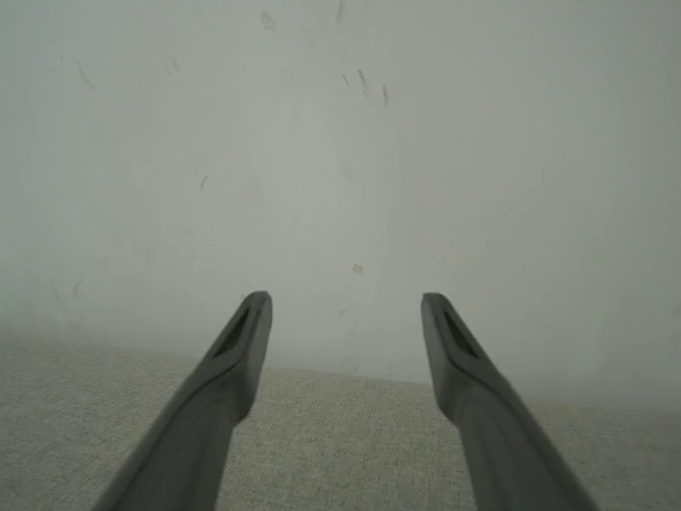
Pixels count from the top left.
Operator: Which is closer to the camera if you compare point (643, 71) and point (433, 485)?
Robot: point (433, 485)
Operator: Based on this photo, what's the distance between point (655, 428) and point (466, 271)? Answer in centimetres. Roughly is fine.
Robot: 16
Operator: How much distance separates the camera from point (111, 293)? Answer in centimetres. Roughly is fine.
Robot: 45
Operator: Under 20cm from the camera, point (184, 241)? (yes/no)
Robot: no
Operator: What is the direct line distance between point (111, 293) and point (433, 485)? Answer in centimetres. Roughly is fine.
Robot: 42
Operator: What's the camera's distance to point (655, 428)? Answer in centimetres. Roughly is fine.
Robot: 22
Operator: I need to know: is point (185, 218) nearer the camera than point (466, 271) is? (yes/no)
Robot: no
